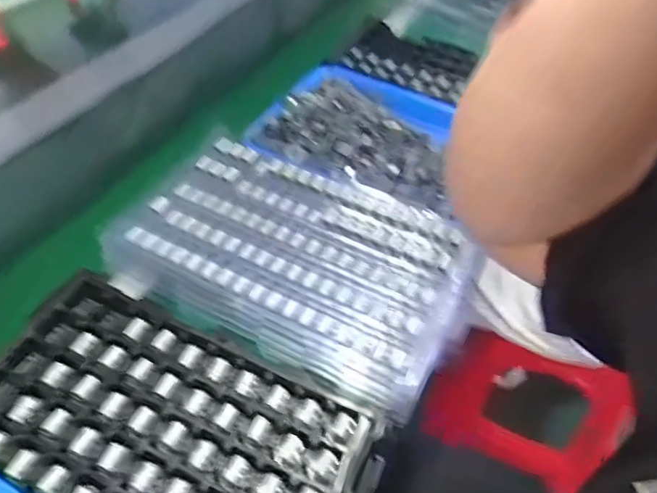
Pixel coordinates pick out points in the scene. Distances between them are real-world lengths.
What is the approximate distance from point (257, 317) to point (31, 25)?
150.8 centimetres

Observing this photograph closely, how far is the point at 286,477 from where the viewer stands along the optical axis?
457 millimetres

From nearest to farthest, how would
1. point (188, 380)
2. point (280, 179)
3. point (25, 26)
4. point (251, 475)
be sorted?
1. point (251, 475)
2. point (188, 380)
3. point (280, 179)
4. point (25, 26)

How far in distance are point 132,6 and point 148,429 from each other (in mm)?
1465

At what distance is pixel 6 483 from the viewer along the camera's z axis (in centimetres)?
43.0

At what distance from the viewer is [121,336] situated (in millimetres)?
534

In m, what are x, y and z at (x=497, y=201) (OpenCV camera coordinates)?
(0.087, -0.023, 0.275)

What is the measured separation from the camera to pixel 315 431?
0.485 metres

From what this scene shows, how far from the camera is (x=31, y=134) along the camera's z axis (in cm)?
179.4

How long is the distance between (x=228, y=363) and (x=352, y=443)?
0.142 metres

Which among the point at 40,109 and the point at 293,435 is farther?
the point at 40,109

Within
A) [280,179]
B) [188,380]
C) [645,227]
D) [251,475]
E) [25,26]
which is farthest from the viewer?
[25,26]

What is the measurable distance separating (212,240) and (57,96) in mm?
1467

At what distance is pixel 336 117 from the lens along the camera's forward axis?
29.02 inches

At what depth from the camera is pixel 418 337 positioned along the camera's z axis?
1.749 feet

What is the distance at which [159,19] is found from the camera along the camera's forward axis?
5.607 feet

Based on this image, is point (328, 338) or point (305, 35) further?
point (305, 35)

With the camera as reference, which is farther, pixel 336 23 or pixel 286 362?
pixel 336 23

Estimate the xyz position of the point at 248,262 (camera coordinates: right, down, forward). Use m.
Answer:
(-0.088, 0.017, 0.580)

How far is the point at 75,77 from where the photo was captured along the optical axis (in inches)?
68.36

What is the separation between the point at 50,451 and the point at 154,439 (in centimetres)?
8.7

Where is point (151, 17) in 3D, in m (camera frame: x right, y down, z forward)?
(-0.558, -0.723, 1.661)

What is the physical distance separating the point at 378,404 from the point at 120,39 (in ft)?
5.234
